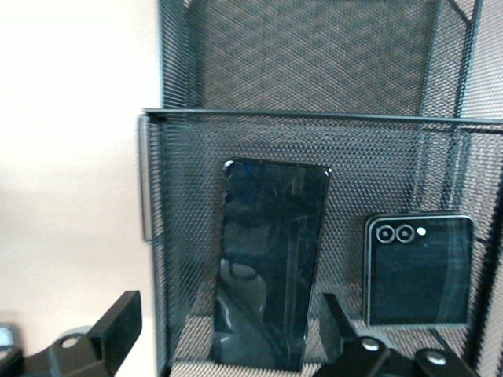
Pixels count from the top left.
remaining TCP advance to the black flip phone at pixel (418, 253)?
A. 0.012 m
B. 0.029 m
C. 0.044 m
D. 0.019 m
C
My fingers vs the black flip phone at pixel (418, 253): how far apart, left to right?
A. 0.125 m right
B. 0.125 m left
A
